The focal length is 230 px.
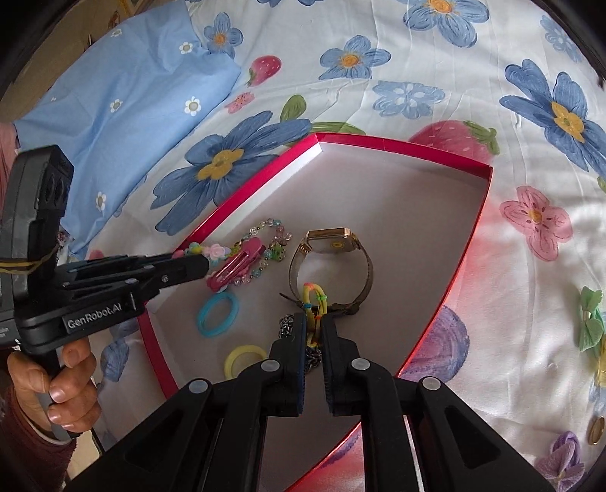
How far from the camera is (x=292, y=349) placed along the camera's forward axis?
86 mm

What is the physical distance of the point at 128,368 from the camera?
136 millimetres

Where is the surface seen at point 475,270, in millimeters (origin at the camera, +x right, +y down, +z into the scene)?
(114, 8, 129)

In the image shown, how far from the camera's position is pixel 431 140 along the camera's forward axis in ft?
0.73

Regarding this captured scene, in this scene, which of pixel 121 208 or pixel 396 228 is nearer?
pixel 396 228

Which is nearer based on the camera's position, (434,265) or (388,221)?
(434,265)

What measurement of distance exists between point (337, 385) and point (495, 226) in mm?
170

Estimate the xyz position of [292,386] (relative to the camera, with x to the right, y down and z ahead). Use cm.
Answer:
(-0.5, 4.1, 6.8)

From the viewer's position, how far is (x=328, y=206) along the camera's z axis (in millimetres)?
210

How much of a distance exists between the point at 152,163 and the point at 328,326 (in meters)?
0.56

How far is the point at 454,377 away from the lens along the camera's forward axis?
96 mm

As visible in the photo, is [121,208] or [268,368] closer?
[268,368]

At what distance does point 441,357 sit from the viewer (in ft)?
0.35

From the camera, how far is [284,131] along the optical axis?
31.7 cm

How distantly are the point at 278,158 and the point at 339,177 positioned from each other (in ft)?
0.24

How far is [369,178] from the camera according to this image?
8.41 inches

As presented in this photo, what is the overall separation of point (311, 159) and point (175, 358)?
0.847 feet

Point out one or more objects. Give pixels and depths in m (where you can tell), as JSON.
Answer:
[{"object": "blue pillow", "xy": [125, 87]}, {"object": "yellow ring", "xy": [242, 358]}, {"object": "yellow rubber-band bracelet", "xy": [313, 301]}, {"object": "purple flower", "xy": [561, 460]}, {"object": "gold watch", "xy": [333, 242], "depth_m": 0.162}, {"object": "green bow clip", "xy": [591, 318]}]
